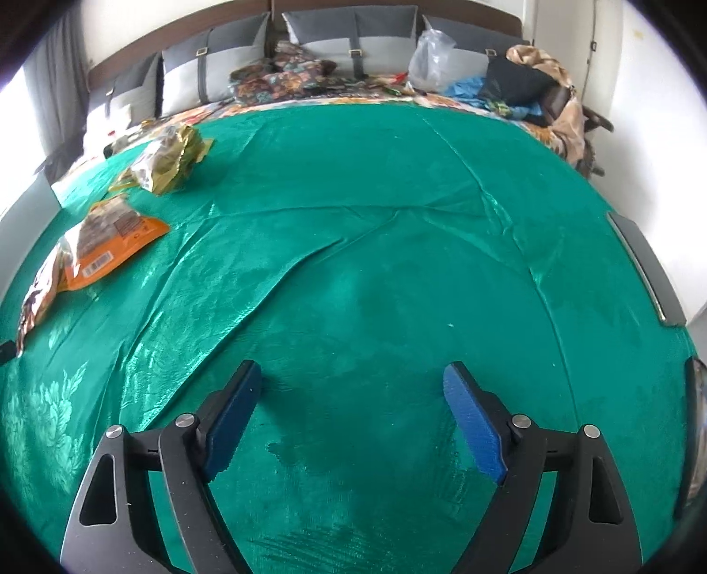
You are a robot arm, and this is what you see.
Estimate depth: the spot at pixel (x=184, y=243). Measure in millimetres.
174 millimetres
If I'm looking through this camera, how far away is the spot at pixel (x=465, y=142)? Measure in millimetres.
290 millimetres
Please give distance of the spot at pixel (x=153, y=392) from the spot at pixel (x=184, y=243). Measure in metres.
0.113 metres
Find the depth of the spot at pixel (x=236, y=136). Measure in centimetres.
31.2 centimetres
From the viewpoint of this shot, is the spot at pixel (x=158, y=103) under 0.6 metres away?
Nope
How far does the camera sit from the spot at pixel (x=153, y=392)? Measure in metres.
0.106 metres
